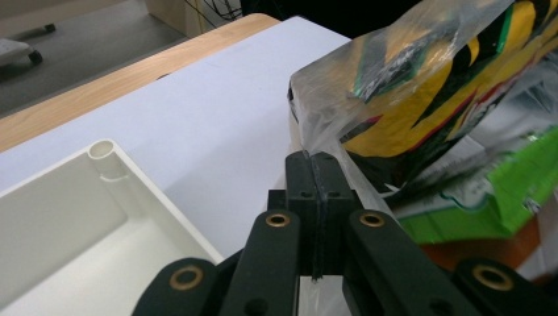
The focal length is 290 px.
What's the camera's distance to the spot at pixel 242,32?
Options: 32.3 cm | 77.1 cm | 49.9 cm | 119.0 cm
49.9 cm
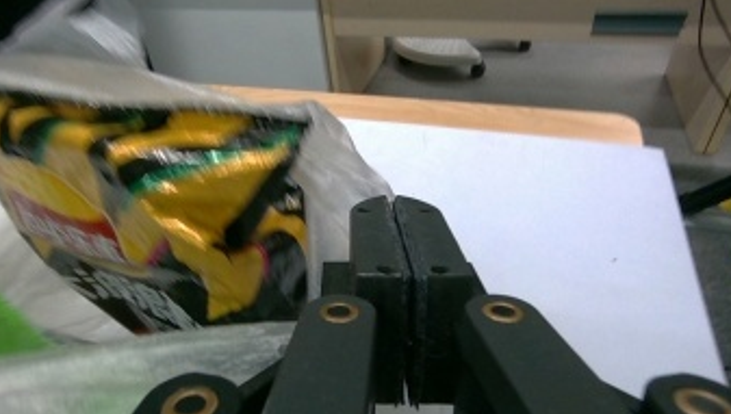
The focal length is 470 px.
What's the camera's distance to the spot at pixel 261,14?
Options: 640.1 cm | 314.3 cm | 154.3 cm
154.3 cm
